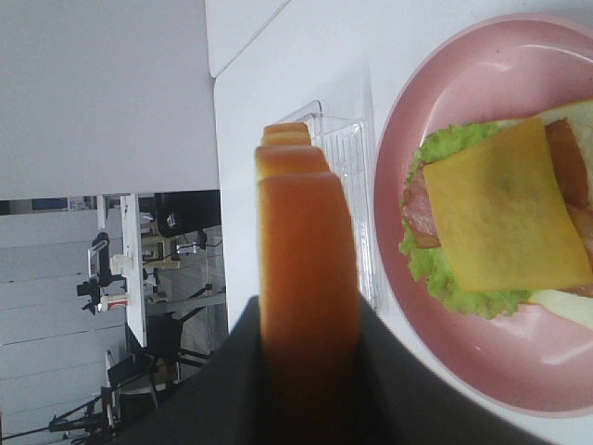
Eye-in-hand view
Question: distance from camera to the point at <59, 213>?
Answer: Around 188.5 inches.

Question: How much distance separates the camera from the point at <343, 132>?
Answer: Roughly 17.1 inches from the viewpoint.

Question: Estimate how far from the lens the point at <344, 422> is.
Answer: The camera is 3.3 inches from the point at <344, 422>.

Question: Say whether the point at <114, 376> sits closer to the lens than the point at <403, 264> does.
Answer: No

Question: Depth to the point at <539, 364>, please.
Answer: Maybe 9.9 inches.

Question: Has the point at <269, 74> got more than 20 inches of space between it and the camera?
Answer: Yes

